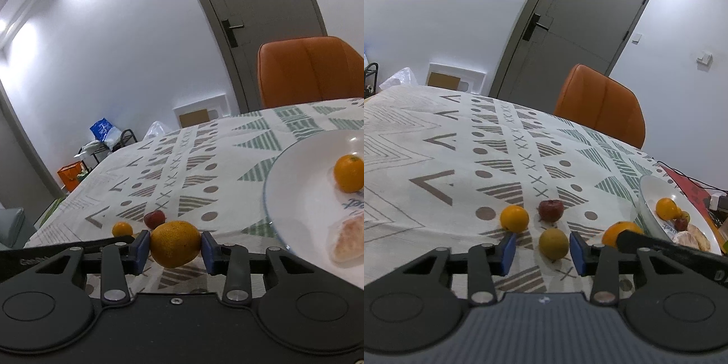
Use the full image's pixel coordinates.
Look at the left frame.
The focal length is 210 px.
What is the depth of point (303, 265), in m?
0.069
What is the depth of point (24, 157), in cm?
217.6
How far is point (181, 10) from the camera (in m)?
1.168
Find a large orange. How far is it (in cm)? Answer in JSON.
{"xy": [174, 243], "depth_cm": 12.0}
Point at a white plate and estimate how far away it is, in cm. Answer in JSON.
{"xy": [305, 179], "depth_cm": 18.6}
